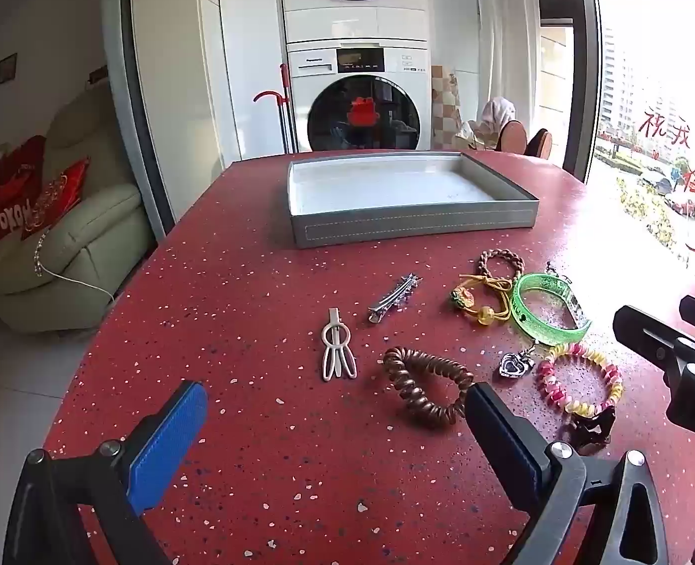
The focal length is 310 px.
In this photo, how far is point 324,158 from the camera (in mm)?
458

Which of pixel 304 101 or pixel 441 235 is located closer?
pixel 441 235

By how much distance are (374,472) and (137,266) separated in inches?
53.88

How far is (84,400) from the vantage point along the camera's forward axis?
0.527ft

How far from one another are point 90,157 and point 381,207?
1497 mm

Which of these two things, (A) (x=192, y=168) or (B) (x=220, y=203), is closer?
(B) (x=220, y=203)

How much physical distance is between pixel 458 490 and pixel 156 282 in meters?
0.319

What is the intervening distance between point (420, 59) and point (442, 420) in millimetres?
1387

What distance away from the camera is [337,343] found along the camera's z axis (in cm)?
20.1

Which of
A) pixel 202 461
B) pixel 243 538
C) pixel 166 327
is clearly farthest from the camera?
pixel 166 327

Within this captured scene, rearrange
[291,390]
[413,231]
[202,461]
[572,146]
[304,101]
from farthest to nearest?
1. [304,101]
2. [572,146]
3. [413,231]
4. [291,390]
5. [202,461]

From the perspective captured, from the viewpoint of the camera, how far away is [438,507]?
0.378 ft

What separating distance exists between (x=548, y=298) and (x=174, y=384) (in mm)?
306

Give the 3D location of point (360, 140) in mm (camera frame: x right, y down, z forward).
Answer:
(63, -623, 1253)

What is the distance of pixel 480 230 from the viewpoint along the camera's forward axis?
323mm

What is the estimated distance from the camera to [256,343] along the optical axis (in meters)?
0.208

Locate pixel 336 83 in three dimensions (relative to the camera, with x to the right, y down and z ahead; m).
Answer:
(-0.037, -0.828, 1.085)

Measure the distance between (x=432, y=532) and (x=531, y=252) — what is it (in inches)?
11.13

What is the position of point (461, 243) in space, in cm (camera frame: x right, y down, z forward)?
(11.7, -4.0, 30.1)

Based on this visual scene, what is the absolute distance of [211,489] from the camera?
123 millimetres

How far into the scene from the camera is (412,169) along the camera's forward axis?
1.560 ft

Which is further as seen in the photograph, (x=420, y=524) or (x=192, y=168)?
(x=192, y=168)

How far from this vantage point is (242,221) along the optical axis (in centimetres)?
37.0
